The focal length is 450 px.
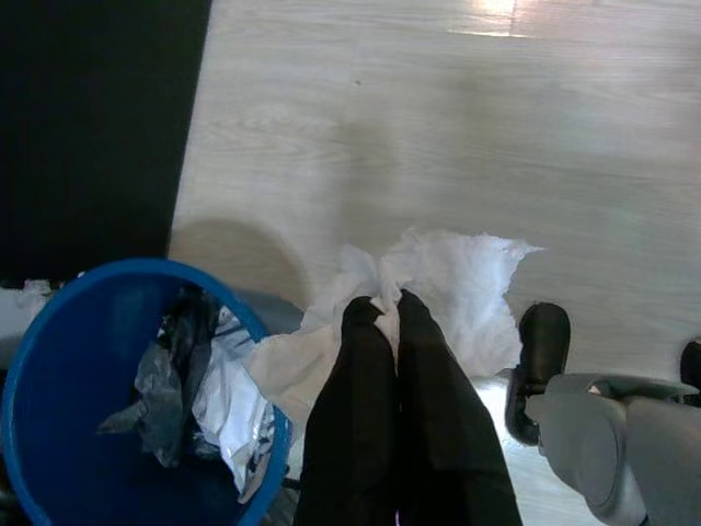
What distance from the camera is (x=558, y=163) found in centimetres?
57.8

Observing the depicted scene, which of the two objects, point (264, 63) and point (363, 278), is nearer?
point (363, 278)

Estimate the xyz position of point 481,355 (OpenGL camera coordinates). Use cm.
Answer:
(3.3, -2.3, -11.2)

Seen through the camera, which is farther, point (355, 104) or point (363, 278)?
point (355, 104)

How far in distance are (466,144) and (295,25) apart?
30.8 cm

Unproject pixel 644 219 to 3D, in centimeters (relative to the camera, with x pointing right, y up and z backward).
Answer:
(37.5, 5.7, -56.3)

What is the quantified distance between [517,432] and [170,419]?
1.340 feet

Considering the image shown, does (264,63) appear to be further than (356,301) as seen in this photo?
Yes

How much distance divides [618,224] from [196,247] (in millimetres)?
574

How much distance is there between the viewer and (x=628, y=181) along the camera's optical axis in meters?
0.566

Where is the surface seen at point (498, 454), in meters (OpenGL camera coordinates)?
(0.021, -0.027, -0.063)

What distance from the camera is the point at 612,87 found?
0.574 meters

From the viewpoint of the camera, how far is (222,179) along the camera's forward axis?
64.8cm

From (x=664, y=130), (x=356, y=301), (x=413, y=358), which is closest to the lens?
(x=413, y=358)

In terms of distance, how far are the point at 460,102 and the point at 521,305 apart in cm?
28.5

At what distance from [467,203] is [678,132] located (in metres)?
0.279

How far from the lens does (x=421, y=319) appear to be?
0.088 meters

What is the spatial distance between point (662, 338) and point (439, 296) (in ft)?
1.899

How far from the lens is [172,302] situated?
522 mm

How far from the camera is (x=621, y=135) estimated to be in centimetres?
56.9

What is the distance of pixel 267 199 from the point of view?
25.10 inches

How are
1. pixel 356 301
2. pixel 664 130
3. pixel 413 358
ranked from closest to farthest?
pixel 413 358 → pixel 356 301 → pixel 664 130

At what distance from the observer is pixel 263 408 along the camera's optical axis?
1.460ft
